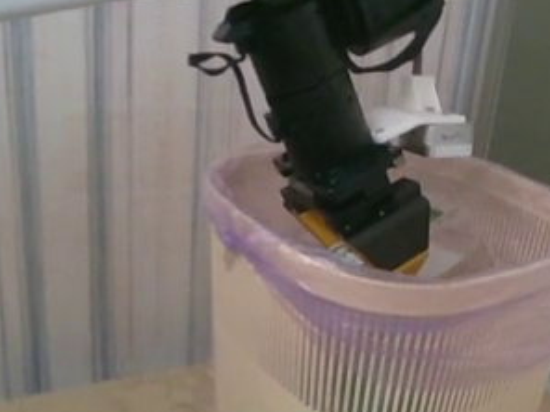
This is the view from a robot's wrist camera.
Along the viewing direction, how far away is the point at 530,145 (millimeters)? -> About 2647 mm from the camera.
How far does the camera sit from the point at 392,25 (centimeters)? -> The camera is 45.3 cm from the point at 392,25.
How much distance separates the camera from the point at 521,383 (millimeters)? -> Around 487 mm.
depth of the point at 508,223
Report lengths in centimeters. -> Looks like 60.1 cm.
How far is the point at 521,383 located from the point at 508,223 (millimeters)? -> Approximately 158 mm.
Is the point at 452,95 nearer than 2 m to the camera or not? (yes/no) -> Yes.
